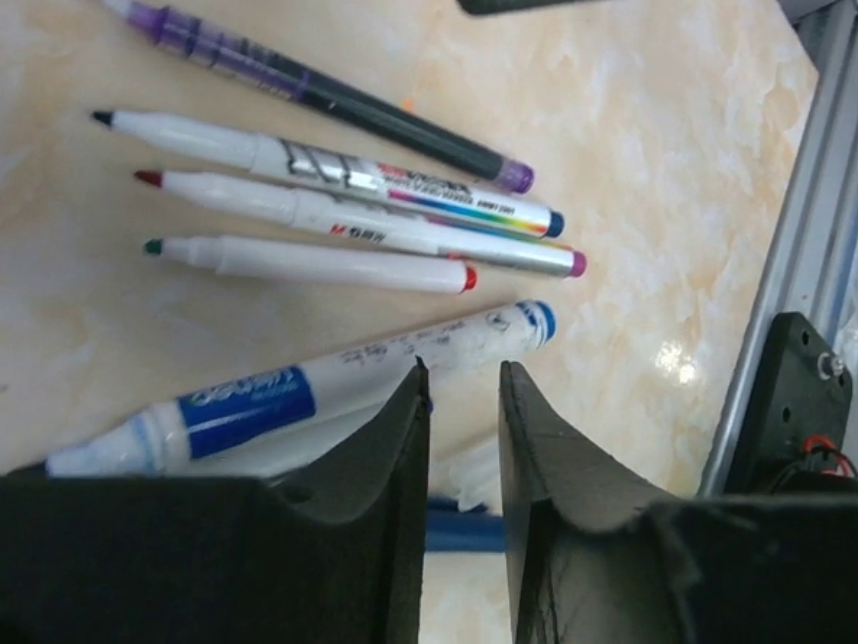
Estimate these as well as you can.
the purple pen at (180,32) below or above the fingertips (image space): Above.
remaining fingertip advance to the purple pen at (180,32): 5.3 cm.
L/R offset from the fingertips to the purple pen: Left by 6.5 cm.
